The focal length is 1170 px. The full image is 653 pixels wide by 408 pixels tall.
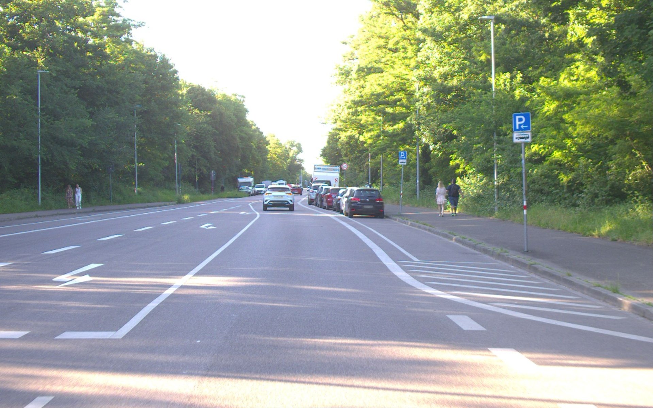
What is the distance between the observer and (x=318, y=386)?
888 centimetres

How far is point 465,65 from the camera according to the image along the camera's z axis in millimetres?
63806

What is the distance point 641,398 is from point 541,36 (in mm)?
47883

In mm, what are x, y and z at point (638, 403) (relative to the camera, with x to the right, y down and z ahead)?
(2275, 1463, 8425)

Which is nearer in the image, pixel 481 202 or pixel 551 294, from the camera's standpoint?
pixel 551 294

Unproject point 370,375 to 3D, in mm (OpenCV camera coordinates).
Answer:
(383, 1435, 9560)

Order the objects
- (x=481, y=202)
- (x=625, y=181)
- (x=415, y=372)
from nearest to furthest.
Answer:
(x=415, y=372)
(x=625, y=181)
(x=481, y=202)

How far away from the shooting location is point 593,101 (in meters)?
38.9

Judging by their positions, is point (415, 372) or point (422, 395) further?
point (415, 372)

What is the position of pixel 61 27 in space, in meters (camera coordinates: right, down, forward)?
(-17.51, -11.42, 77.70)

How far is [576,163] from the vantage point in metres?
42.0

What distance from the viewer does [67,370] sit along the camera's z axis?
9.50 meters

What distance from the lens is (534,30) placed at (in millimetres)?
55606

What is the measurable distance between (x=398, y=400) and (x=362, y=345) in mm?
2855

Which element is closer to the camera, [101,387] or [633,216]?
[101,387]

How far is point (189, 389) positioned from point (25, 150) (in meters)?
65.3

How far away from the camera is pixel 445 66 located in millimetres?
73360

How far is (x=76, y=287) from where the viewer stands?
16.9 meters

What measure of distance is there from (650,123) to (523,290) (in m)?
20.5

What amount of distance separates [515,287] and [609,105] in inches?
846

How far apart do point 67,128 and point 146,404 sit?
6761 cm

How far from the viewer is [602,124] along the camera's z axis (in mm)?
39052

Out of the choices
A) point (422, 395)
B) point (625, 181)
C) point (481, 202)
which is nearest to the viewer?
point (422, 395)
